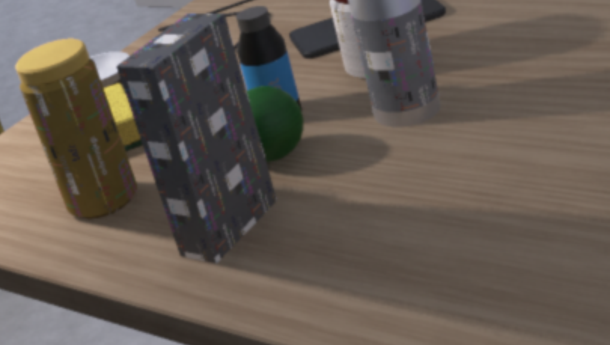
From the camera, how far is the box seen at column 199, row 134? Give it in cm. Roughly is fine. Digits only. 76
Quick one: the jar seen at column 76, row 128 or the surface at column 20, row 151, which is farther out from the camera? surface at column 20, row 151
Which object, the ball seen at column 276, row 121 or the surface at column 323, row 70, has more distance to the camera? surface at column 323, row 70
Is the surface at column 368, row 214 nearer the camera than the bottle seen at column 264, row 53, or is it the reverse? surface at column 368, row 214
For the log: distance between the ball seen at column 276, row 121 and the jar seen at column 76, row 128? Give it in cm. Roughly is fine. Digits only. 17
